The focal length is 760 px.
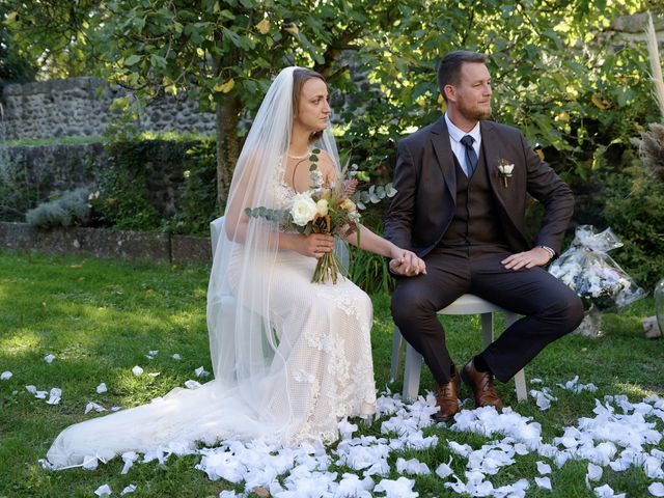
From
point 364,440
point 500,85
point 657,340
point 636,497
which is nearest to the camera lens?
point 636,497

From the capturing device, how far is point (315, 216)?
11.1ft

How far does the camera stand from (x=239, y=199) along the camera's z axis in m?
3.68

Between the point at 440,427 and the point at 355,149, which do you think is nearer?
the point at 440,427

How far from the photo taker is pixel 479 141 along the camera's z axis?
3.90 m

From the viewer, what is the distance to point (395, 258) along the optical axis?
3646 mm

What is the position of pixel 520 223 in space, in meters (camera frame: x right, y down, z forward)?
(0.96, -0.13, 3.88)

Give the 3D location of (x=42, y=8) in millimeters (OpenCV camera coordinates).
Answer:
(-3047, -2524, 8008)

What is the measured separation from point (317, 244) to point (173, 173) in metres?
6.11

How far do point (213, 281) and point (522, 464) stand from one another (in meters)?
1.71

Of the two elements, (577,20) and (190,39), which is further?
(577,20)

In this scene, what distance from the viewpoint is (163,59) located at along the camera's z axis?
200 inches

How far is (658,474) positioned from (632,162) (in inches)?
164

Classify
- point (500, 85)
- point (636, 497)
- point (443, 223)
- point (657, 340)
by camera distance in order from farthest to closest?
1. point (500, 85)
2. point (657, 340)
3. point (443, 223)
4. point (636, 497)

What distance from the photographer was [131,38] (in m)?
5.62

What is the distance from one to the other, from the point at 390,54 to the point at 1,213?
273 inches

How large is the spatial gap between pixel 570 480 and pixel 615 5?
225 inches

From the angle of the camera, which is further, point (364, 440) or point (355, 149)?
point (355, 149)

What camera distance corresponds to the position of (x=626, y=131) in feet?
21.2

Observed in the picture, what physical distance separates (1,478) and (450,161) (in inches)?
97.5

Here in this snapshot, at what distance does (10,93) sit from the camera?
1827 cm

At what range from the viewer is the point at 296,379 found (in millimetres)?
3363

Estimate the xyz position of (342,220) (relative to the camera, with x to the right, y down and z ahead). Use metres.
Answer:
(0.05, -0.13, 3.46)
